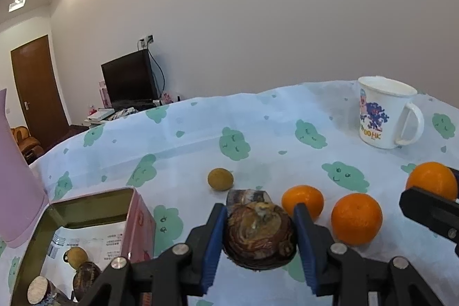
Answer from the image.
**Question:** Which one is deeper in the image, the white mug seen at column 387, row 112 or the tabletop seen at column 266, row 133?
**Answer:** The more distant is the tabletop.

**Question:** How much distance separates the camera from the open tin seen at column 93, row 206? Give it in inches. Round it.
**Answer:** The depth is 7 inches.

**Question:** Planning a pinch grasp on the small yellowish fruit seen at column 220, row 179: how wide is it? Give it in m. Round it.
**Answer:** I'd estimate 0.03 meters.

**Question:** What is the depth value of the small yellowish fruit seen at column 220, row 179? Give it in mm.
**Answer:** It's roughly 233 millimeters from the lens.

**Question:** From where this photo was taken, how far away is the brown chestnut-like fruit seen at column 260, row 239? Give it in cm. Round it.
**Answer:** It's roughly 9 centimeters from the lens.

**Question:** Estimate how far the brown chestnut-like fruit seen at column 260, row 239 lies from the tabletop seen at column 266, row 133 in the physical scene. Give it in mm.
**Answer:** It comes to 251 millimeters.

